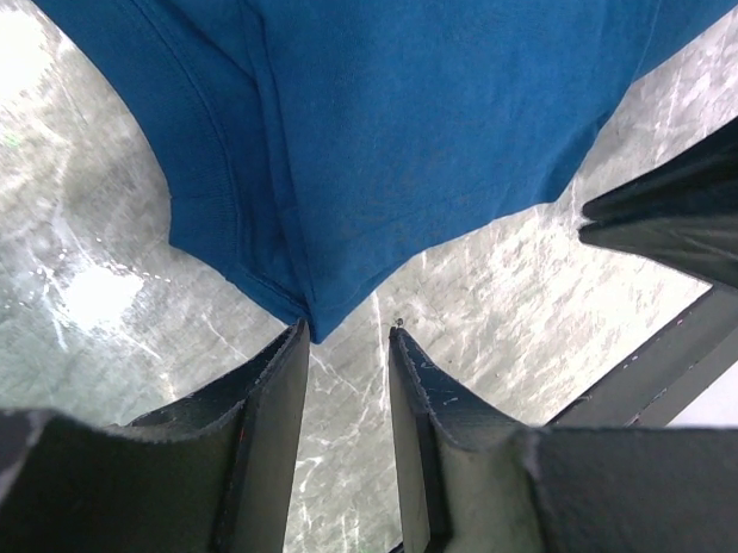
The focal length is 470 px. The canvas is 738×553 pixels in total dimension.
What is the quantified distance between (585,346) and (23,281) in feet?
1.087

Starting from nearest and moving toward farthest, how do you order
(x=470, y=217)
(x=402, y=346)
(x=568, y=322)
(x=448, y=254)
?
(x=402, y=346) < (x=470, y=217) < (x=448, y=254) < (x=568, y=322)

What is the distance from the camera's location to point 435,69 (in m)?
0.173

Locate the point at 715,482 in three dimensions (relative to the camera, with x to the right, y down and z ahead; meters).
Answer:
(0.023, 0.014, 0.031)

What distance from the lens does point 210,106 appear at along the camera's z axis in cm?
16.4

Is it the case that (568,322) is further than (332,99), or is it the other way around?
(568,322)

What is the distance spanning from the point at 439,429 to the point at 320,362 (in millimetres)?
167

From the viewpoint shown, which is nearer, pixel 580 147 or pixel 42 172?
pixel 42 172

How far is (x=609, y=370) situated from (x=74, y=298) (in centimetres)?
36.2

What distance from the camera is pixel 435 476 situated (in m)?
0.056

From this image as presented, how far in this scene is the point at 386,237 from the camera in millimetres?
199

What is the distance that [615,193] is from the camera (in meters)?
0.215

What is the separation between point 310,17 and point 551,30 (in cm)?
10.0

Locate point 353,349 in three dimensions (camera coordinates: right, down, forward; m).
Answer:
(-0.008, 0.038, 0.240)

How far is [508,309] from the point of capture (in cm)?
28.2

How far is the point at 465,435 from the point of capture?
69 mm

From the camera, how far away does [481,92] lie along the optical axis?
0.185 m

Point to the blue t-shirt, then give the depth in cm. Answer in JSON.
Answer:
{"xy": [380, 135], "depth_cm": 17.5}
